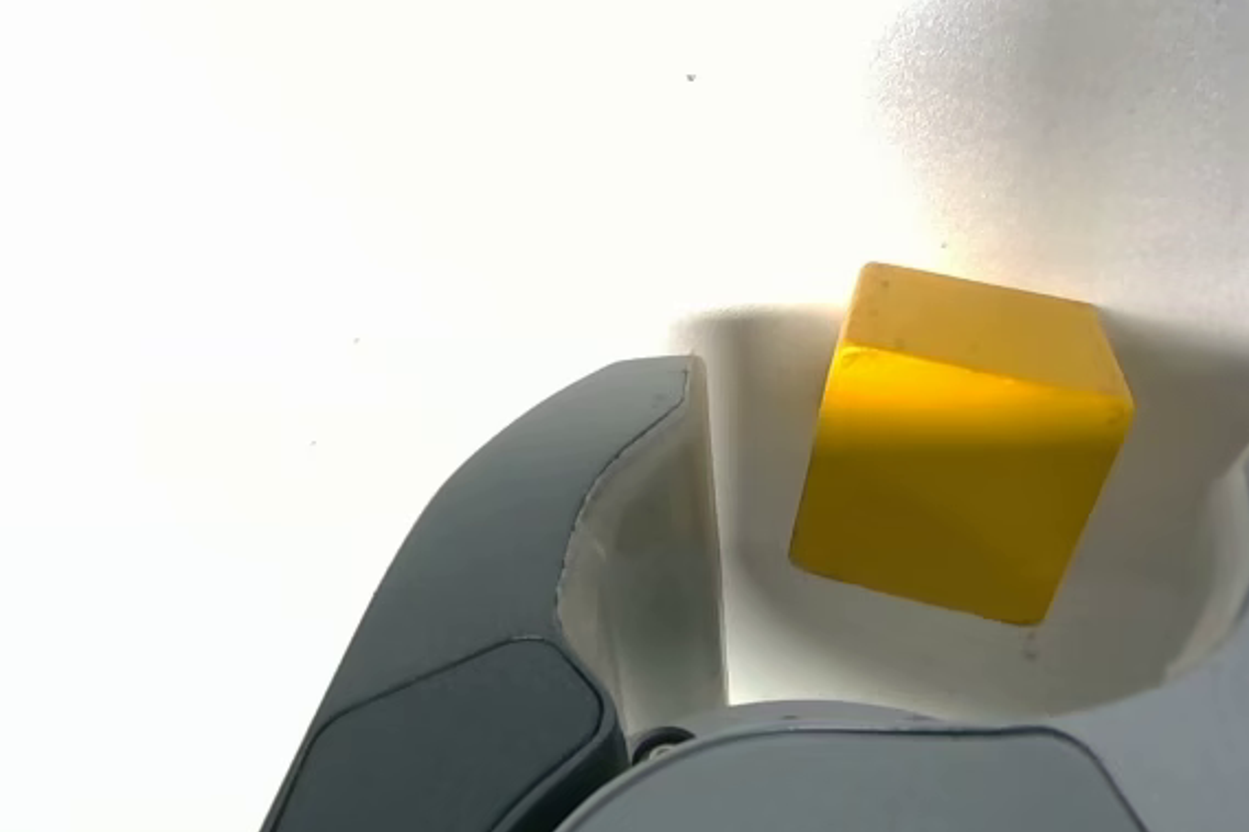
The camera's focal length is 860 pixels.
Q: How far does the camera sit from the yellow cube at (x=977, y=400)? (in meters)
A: 0.115 meters
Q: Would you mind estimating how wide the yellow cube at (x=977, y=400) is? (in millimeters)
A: 40 millimeters
